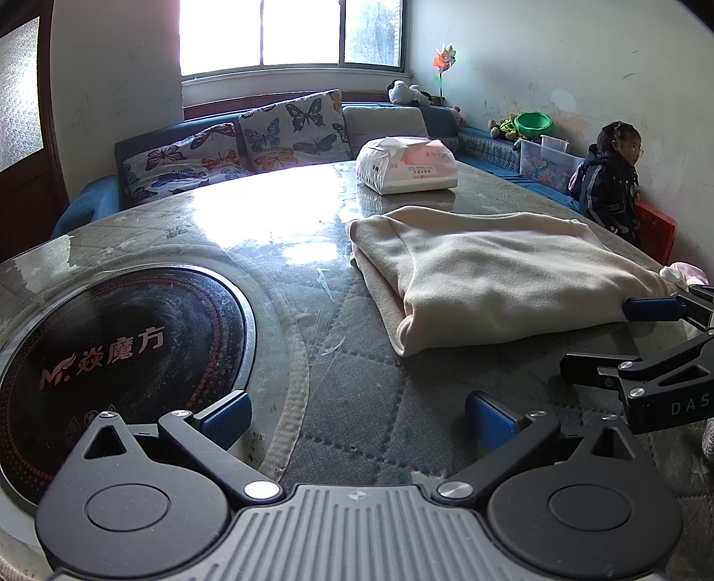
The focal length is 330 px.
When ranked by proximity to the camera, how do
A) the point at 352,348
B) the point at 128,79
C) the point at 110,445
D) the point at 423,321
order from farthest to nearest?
1. the point at 128,79
2. the point at 352,348
3. the point at 423,321
4. the point at 110,445

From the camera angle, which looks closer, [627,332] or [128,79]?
[627,332]

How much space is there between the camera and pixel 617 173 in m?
1.026

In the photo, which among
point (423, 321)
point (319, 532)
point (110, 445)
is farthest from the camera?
point (423, 321)

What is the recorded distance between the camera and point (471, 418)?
13.8 cm

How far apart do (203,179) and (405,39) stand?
252.8 cm

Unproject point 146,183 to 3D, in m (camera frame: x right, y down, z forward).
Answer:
(-1.008, -0.623, 1.246)

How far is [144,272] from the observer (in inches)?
10.06

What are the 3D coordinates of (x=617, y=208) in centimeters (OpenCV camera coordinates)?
(114.6, -46.8, 108.3)

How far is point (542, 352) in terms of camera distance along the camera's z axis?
185 mm

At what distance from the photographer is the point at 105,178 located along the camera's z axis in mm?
1166

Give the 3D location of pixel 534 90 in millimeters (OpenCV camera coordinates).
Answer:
(1190, -1519, 1640)

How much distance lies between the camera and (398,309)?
7.78 inches

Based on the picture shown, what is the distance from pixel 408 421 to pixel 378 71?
3152 mm

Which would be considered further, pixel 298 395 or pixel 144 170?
pixel 144 170

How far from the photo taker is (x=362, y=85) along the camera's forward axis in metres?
2.371

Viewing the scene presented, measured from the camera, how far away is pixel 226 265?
26.2cm

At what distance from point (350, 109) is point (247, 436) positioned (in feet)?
6.662

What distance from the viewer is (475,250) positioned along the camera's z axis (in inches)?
8.66

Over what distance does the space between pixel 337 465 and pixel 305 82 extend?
278.1 centimetres

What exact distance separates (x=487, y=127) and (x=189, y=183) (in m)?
2.109

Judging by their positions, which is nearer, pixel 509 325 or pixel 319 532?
pixel 319 532

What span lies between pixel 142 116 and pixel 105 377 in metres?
1.867
